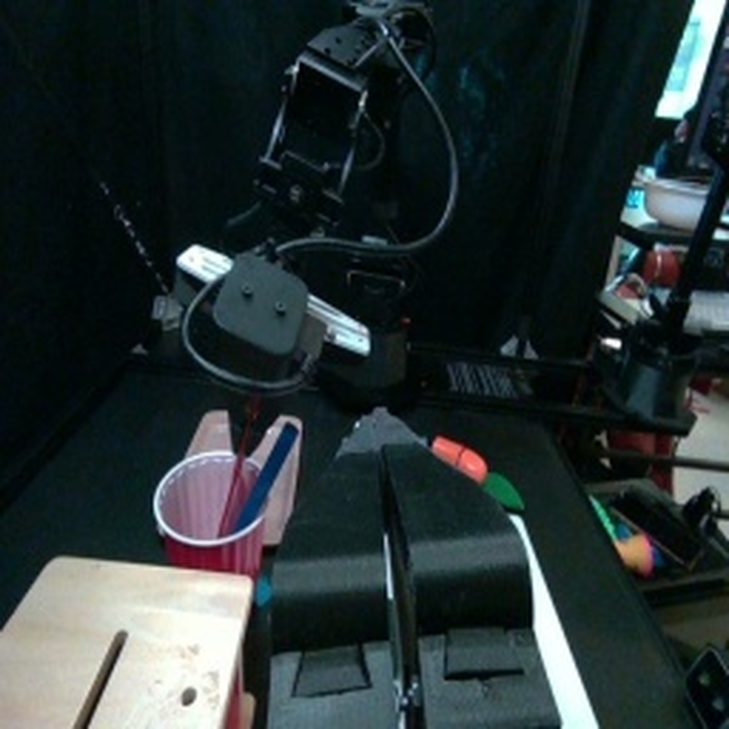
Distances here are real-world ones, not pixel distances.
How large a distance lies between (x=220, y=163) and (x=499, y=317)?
0.655 meters

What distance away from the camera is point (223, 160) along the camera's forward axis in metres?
0.890

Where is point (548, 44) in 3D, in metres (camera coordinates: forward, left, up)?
(0.836, -0.352, 0.473)

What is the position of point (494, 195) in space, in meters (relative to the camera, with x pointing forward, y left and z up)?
(0.917, -0.270, 0.279)

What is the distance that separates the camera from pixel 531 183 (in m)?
0.915

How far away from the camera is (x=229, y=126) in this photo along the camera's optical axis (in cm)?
87.0

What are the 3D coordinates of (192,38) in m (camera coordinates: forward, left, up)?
(0.823, 0.327, 0.474)

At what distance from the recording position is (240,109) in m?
0.859

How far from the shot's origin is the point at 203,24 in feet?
2.677

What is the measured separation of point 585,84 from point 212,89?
743 mm

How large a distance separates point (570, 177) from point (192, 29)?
2.580ft

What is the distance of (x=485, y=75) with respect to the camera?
856 mm

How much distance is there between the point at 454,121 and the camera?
0.882 metres

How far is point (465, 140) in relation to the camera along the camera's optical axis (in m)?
0.894

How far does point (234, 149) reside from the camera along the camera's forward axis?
883 mm

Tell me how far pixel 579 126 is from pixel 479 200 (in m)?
0.227

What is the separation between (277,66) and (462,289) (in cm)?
50.7

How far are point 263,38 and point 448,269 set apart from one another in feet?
1.645
